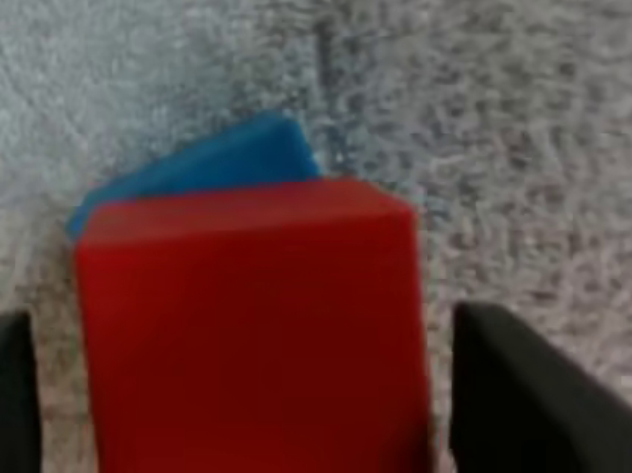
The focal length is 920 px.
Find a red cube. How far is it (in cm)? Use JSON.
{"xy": [253, 335], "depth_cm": 10.7}
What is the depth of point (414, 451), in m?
0.106
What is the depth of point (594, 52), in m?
0.173
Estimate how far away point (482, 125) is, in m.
0.174
